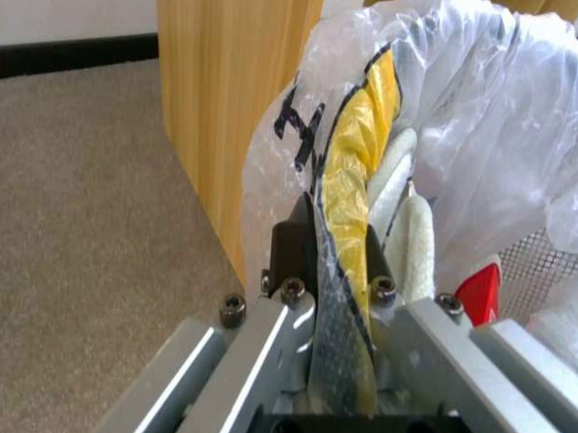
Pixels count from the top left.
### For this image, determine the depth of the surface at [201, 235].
569 mm

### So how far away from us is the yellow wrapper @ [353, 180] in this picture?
119 mm

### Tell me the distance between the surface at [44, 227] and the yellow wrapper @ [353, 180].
571 mm

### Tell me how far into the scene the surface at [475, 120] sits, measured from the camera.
176 mm

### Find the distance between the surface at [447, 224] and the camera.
211 mm

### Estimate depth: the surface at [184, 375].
77 mm

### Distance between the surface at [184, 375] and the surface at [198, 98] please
508 mm

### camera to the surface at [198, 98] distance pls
531 mm

